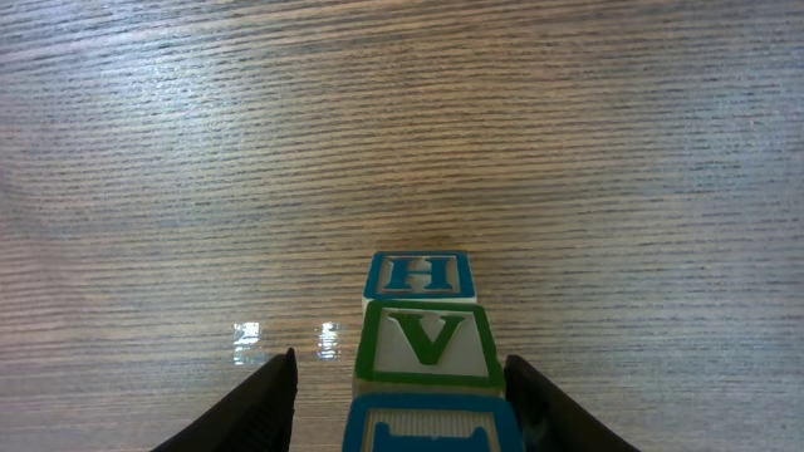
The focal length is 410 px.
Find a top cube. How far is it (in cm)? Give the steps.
Location: (411, 275)
Endpoints: (367, 281), (470, 273)
Size in the image = √((470 - 367)² + (281 - 273)²) = 103 px
Physical size ≈ 2.8 cm
Distance = focal length · physical size / size in the image = 410 · 2.8 / 103 = 11.1 cm
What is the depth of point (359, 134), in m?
0.12
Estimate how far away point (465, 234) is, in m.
0.13
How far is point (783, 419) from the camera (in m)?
0.15
